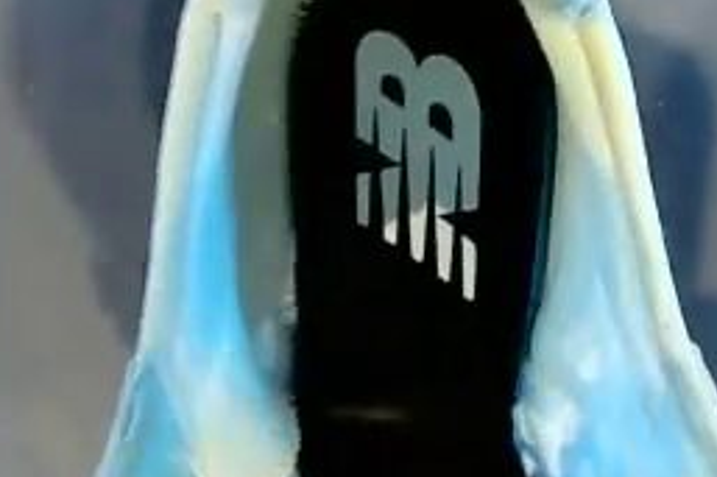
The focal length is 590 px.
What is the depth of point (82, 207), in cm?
16.6
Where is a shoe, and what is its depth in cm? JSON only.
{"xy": [417, 361], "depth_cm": 14.3}
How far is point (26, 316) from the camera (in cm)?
17.4
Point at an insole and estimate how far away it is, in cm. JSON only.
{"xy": [422, 87], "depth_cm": 12.3}
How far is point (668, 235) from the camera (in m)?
0.181
